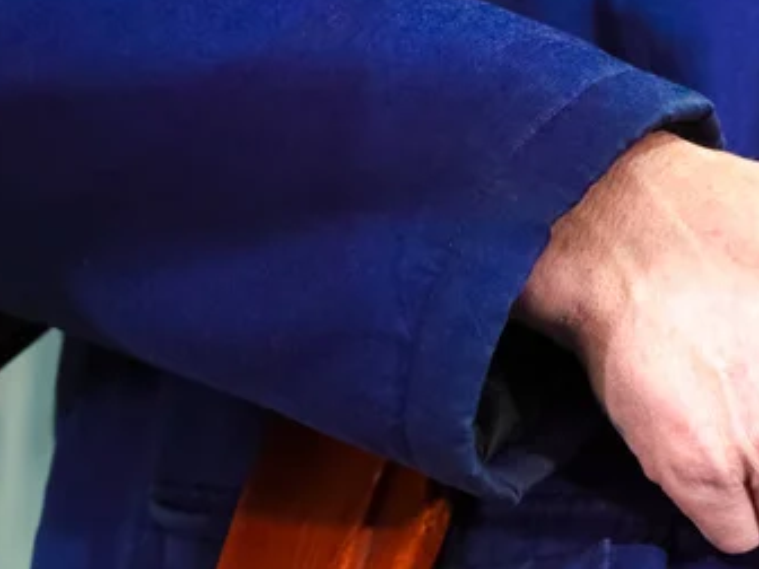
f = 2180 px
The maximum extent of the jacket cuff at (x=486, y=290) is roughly 12.5 centimetres.
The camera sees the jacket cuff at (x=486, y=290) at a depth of 59.6 centimetres.
